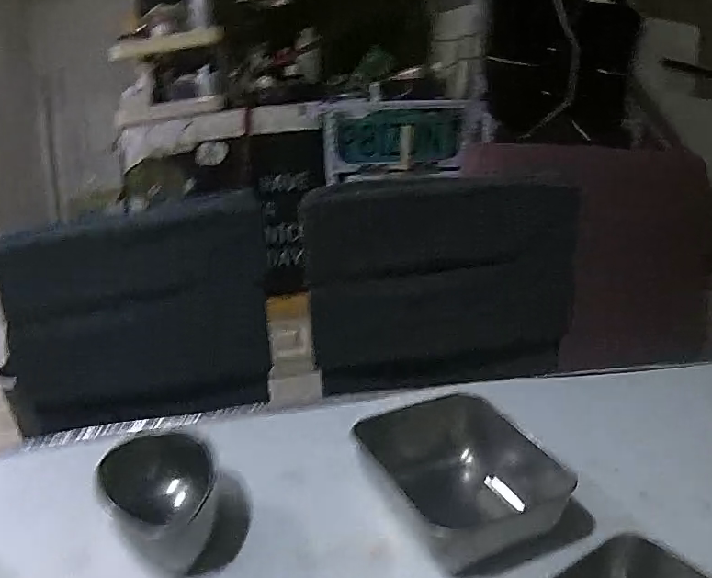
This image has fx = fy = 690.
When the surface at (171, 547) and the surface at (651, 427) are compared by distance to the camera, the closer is the surface at (171, 547).
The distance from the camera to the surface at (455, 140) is 200.9 centimetres.
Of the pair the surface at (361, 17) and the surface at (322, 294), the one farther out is the surface at (361, 17).
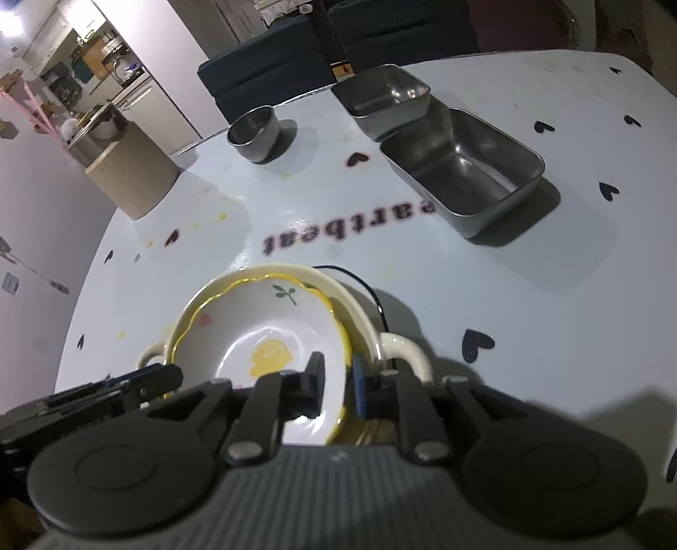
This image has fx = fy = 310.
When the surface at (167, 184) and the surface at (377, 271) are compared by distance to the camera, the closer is the surface at (377, 271).
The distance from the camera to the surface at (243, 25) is 167.1 centimetres.
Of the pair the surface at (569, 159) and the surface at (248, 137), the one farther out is the surface at (248, 137).
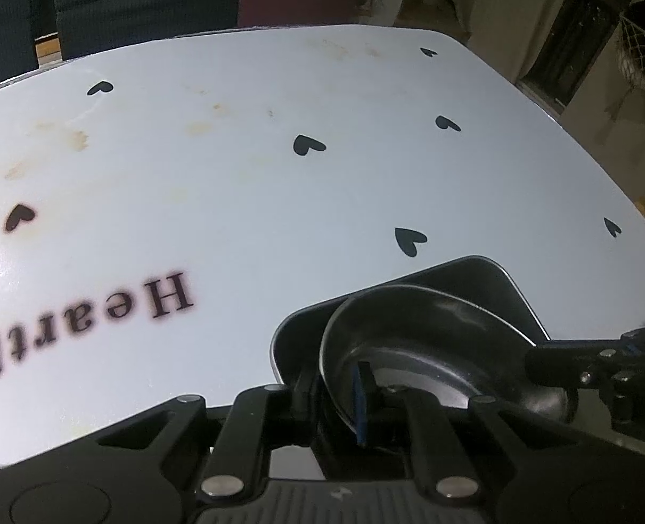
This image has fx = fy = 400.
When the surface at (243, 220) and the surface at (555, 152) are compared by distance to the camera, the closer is the surface at (243, 220).
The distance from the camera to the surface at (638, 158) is 158.4 centimetres.
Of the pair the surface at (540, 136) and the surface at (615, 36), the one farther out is the surface at (615, 36).
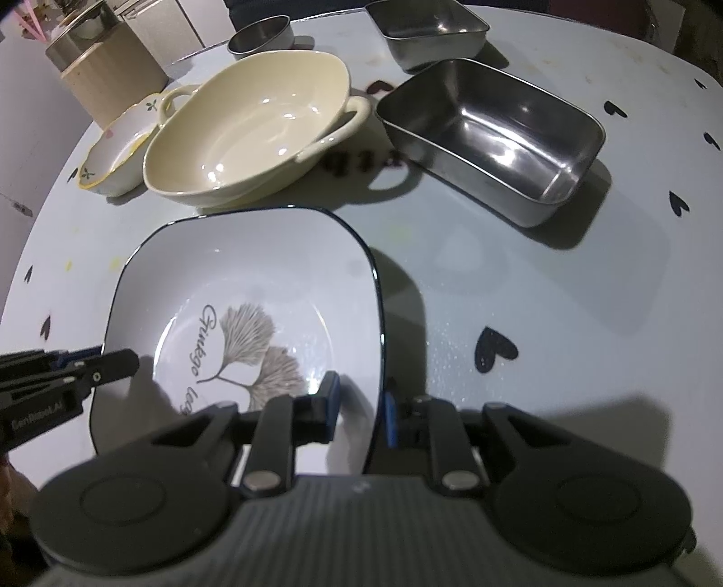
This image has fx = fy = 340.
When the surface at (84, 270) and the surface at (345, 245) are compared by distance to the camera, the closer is the surface at (345, 245).
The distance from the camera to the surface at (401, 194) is 22.3 centimetres.
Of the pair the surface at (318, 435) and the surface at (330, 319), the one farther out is the surface at (330, 319).
